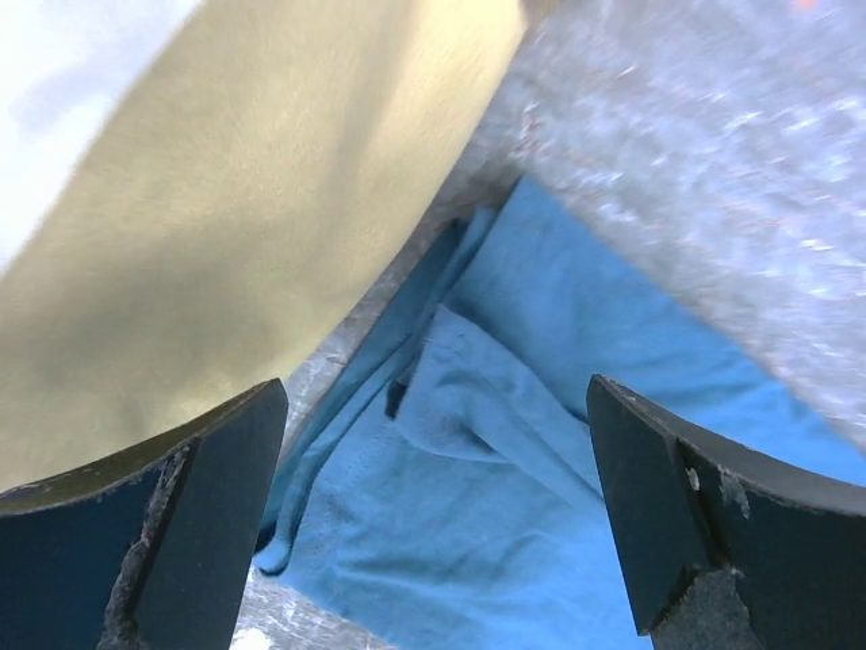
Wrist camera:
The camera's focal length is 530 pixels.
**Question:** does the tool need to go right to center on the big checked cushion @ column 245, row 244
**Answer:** no

